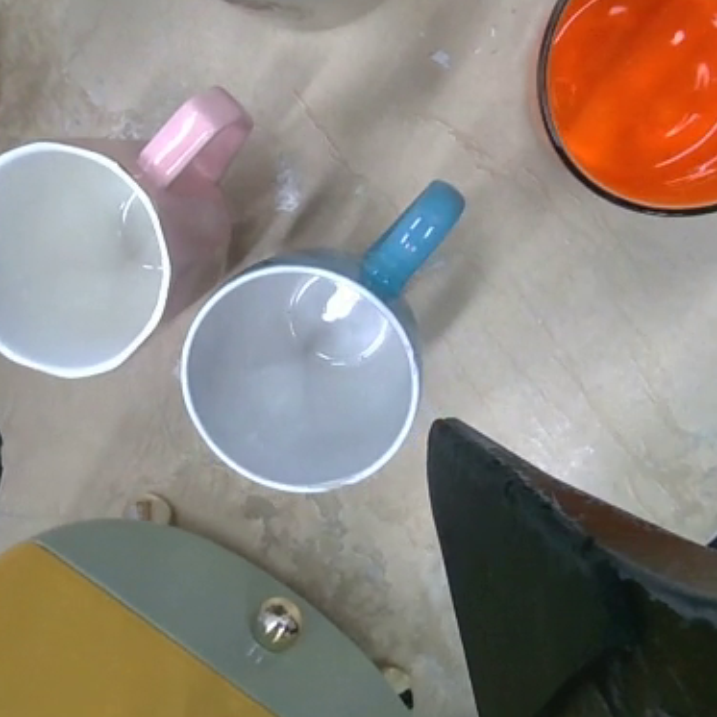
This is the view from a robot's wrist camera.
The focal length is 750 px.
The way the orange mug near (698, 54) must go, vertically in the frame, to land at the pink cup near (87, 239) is down.
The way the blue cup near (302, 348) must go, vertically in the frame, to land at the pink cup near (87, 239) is up.
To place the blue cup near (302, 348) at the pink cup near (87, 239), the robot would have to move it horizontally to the left in the image.
